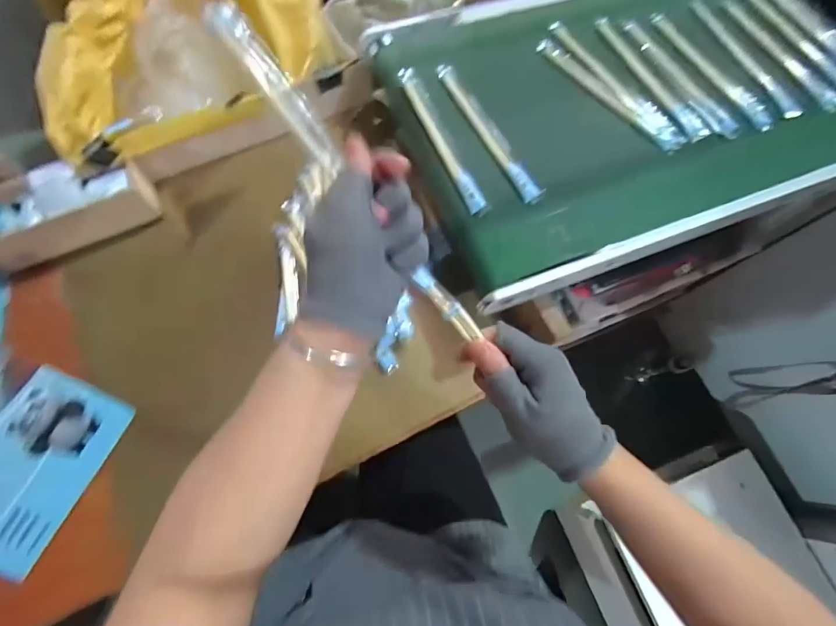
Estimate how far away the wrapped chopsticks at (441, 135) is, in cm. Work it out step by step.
Opposite edges: (402, 68), (481, 213)
Physical size ≈ 20.3 cm
Size in pixels = √((481 - 402)² + (213 - 68)²) = 165 px
Focal length ≈ 390 px
Depth = focal length · physical size / size in pixels = 390 · 20.3 / 165 = 48.0 cm
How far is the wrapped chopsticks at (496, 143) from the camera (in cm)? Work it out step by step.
Opposite edges: (440, 65), (537, 201)
Physical size ≈ 20.7 cm
Size in pixels = √((537 - 440)² + (201 - 65)²) = 167 px
Depth = focal length · physical size / size in pixels = 390 · 20.7 / 167 = 48.3 cm
